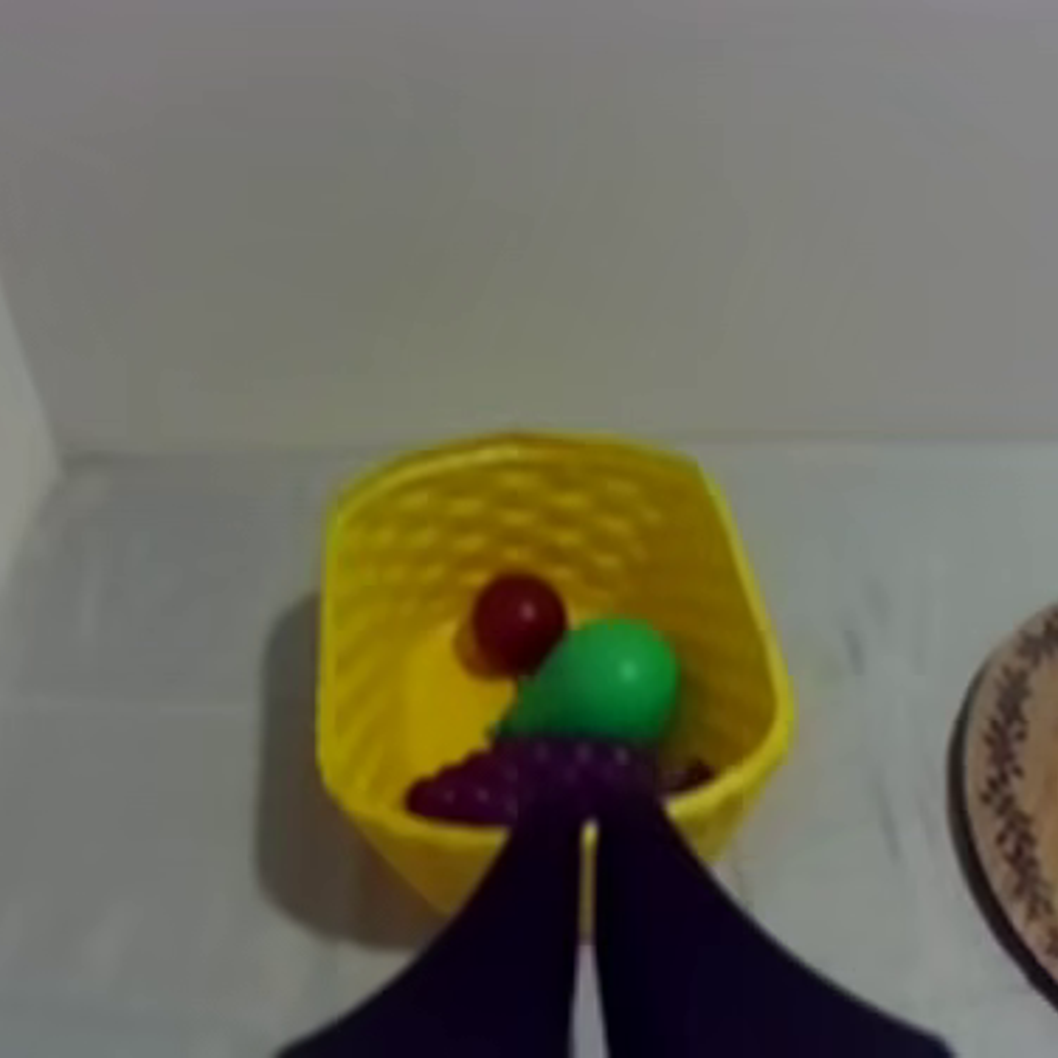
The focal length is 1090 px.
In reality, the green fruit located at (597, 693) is 0.065 metres wide.
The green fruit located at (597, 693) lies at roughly 0.491 metres from the camera.
